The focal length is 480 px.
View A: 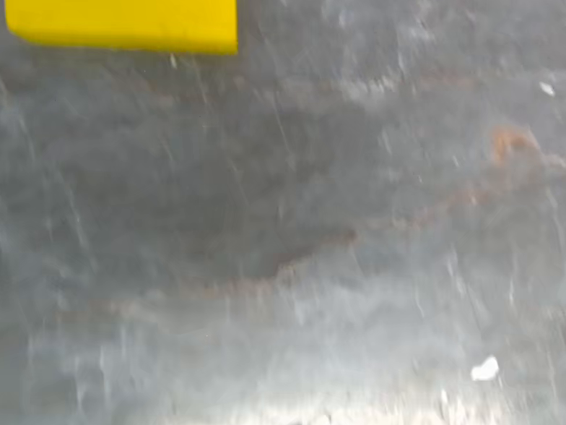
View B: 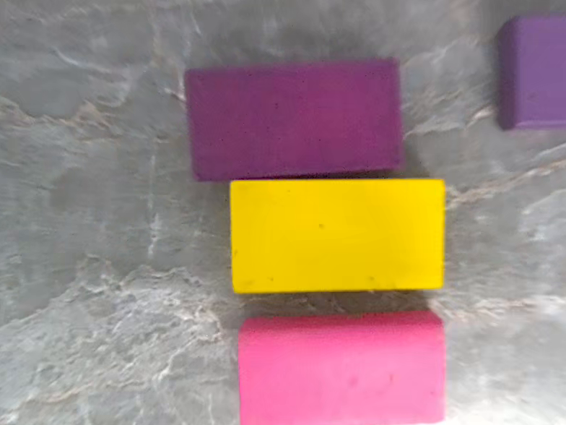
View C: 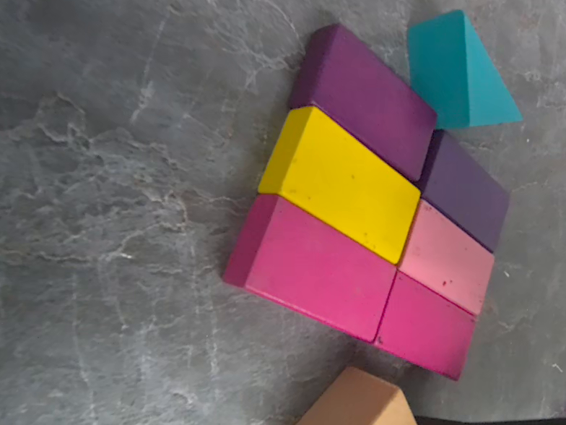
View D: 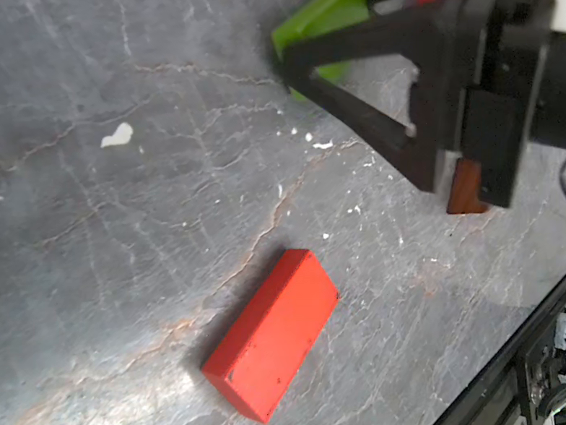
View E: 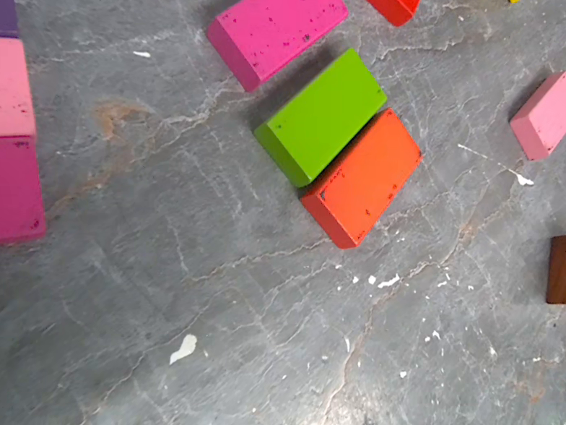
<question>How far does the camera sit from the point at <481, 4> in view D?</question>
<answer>14.5 centimeters</answer>
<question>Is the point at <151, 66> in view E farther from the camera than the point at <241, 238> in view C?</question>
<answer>Yes</answer>
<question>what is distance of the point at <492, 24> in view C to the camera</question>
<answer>23.2 centimeters</answer>
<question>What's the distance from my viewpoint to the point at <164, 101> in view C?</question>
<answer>14.6 centimeters</answer>
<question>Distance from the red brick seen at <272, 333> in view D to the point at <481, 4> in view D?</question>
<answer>13.4 centimeters</answer>
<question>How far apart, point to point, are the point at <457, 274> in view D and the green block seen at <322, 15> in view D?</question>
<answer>19.2 centimeters</answer>
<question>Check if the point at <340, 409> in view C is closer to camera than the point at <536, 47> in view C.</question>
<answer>Yes</answer>
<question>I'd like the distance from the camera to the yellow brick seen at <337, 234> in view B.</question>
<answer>13.4 centimeters</answer>
